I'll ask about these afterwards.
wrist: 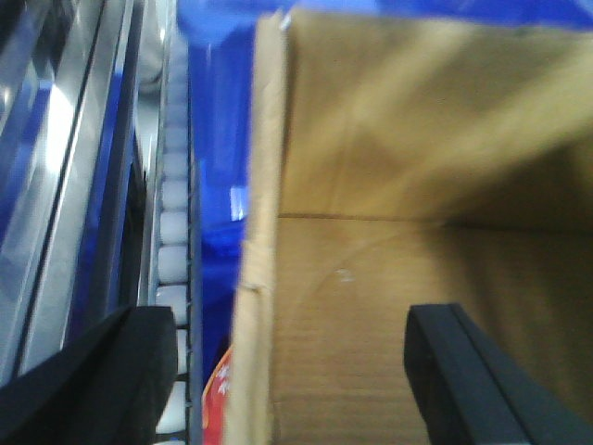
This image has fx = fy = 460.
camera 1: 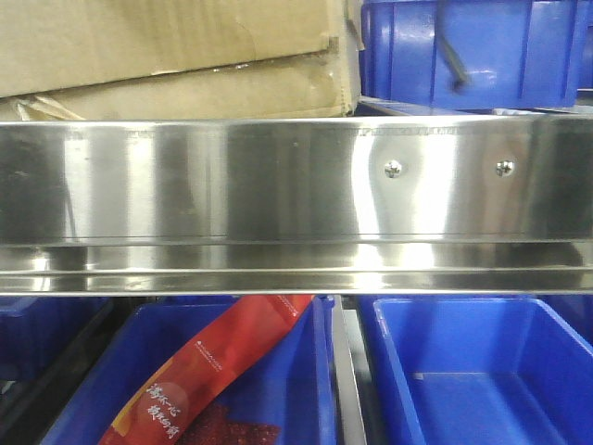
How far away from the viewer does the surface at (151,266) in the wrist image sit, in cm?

approximately 37.2 cm

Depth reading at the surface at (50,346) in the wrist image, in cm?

approximately 27.8 cm

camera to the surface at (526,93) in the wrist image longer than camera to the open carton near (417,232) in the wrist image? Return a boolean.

false

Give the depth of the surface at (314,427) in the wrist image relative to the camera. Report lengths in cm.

approximately 30.1 cm

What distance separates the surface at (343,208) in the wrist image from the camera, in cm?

approximately 39.3 cm

